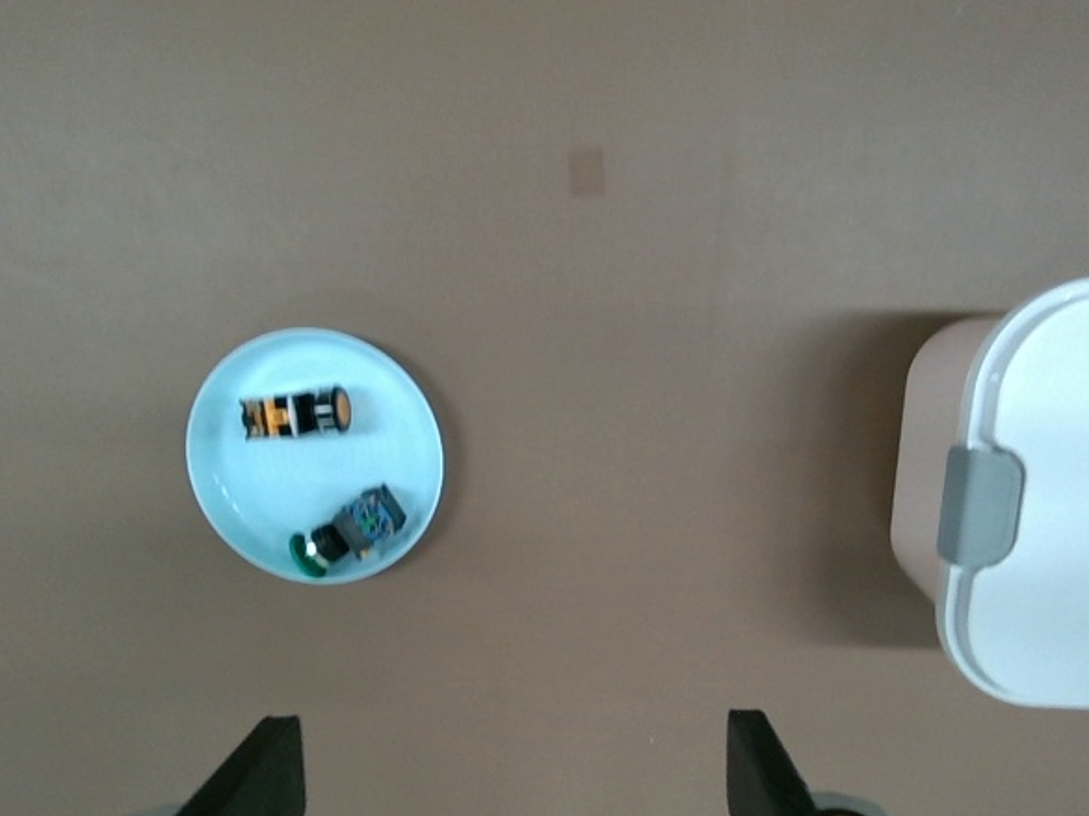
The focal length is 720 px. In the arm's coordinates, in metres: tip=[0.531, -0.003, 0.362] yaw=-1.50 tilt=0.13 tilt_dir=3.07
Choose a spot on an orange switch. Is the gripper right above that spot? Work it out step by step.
Orange switch: at (296, 415)
Spot straight below the gripper: (559, 432)
Error right in the picture: about -0.176 m
Error up in the picture: about 0.022 m
Picture right, in the arm's axes = (cos(yaw), sin(yaw)) = (cos(-1.50), sin(-1.50)) = (0.071, -0.997)
Picture up, in the arm's axes = (-sin(yaw), cos(yaw)) = (0.997, 0.071)
Move = error right * picture right + error up * picture up = -0.176 * (0.071, -0.997) + 0.022 * (0.997, 0.071) = (0.009, 0.177) m
New position = tip + move = (0.531, -0.003) + (0.009, 0.177) = (0.540, 0.174) m
Length of the move = sqrt(0.009^2 + 0.177^2) = 0.177 m
Lined up (within 0.02 m)? 0.177 >= 0.02, so no
